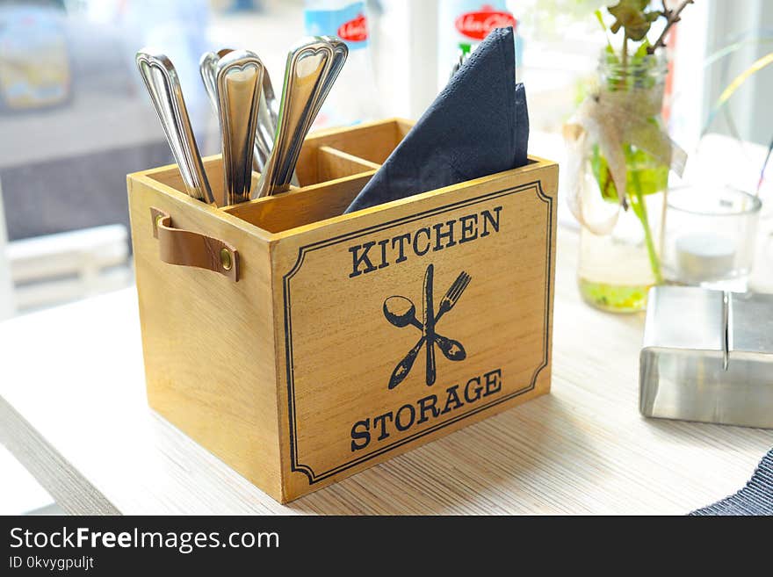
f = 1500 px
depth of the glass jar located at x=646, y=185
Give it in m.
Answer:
1.105
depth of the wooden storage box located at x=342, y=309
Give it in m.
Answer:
0.883
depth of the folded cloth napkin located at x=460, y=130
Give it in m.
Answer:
0.937
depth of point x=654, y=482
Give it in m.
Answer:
0.921
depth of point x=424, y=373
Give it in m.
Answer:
0.940
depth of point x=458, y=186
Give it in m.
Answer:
0.916
